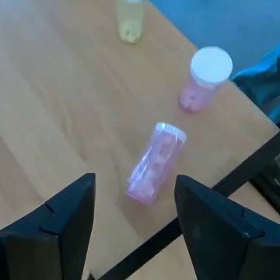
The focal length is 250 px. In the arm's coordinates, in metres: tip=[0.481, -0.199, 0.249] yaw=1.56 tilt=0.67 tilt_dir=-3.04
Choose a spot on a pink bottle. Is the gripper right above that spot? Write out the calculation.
Pink bottle: pixel (155, 163)
Where the gripper would land: (137, 203)
Error right in the image ≈ 0.016 m
Error up in the image ≈ 0.032 m
Image right, in the arm's axes = (cos(yaw), sin(yaw)) = (cos(1.56), sin(1.56)) = (0.011, 1.000)
Image up, in the arm's axes = (-sin(yaw), cos(yaw)) = (-1.000, 0.011)
Move = error right × image right + error up × image up = 0.016 × (0.011, 1.000) + 0.032 × (-1.000, 0.011) = (-0.032, 0.016) m
New position = tip + move = (0.481, -0.199) + (-0.032, 0.016) = (0.449, -0.183) m
Length of the move = √((-0.032)² + 0.016²) = 0.036 m
Lined up (within 0.02 m)? 0.036 ≥ 0.02, so no
